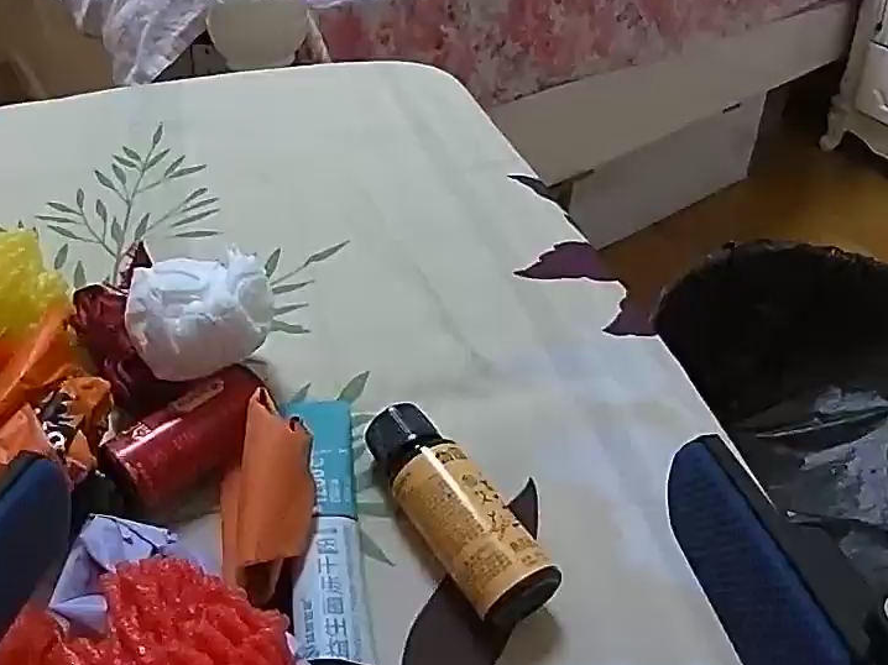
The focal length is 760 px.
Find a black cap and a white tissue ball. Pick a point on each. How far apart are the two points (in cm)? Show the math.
Black cap: pixel (406, 432), depth ≈ 21.3 cm
White tissue ball: pixel (194, 314), depth ≈ 21.0 cm
Difference across the image ≈ 6.9 cm
Depth difference = 21.3 - 21.0 = 0.3 cm
Straight-line distance = √(difference across the image² + depth difference²) = √(6.9² + 0.3²) = 6.9 cm
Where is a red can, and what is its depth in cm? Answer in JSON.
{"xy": [189, 446], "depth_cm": 20.7}
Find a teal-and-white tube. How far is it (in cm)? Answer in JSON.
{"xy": [337, 523], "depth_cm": 19.7}
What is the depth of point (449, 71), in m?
0.848
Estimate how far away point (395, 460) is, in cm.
21.1
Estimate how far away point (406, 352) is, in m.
0.267
